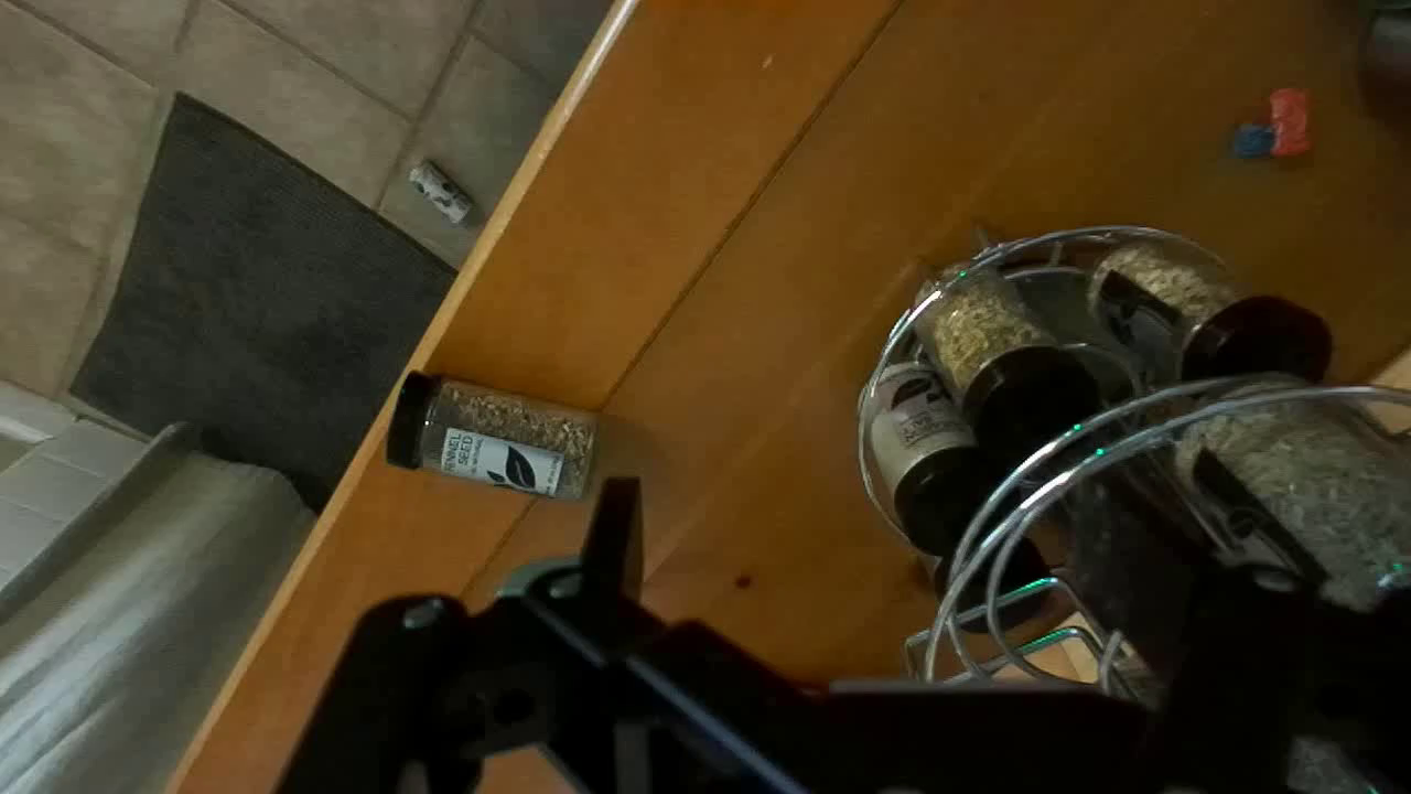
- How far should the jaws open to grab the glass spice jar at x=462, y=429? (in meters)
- 0.040 m or so.
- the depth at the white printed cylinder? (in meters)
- It's 1.096 m away.
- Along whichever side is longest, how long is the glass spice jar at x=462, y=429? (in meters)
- 0.087 m, roughly.
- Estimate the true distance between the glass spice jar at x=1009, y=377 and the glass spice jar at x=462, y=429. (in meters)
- Best guess: 0.224 m.
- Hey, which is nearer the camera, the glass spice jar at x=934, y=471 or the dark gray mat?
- The glass spice jar, I think.
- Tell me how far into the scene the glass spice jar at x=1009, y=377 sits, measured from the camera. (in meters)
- Looks like 0.285 m.
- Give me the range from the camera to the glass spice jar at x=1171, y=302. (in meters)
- The glass spice jar at x=1171, y=302 sits about 0.290 m away.
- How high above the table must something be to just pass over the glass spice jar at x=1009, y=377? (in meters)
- Its top is 0.109 m up.
